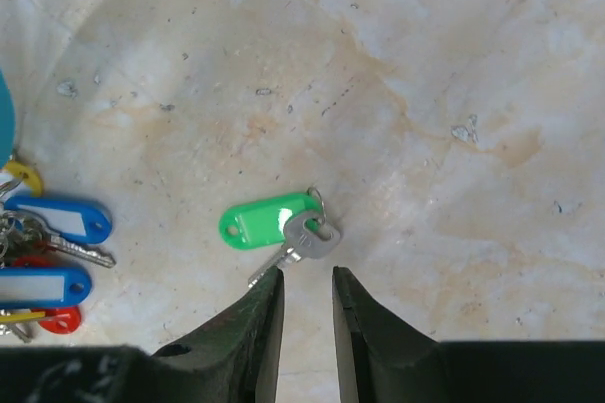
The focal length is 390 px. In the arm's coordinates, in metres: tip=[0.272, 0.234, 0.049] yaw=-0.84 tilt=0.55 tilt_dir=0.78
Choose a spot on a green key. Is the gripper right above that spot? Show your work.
Green key: pixel (250, 226)
Going straight down, the gripper lands at: (313, 238)
Offset right in the picture ≈ -0.029 m
Offset up in the picture ≈ 0.006 m
Picture right, in the arm's axes = (cos(yaw), sin(yaw)) = (cos(-0.84), sin(-0.84)) = (0.667, -0.745)
Picture up, in the arm's axes = (-sin(yaw), cos(yaw)) = (0.745, 0.667)
Move = offset right × picture right + offset up × picture up = -0.029 × (0.667, -0.745) + 0.006 × (0.745, 0.667) = (-0.015, 0.026) m
Goal = tip + move = (0.272, 0.234) + (-0.015, 0.026) = (0.257, 0.260) m
Distance to move = √((-0.015)² + 0.026²) = 0.030 m
Lined up (within 0.02 m)? 0.030 ≥ 0.02, so no
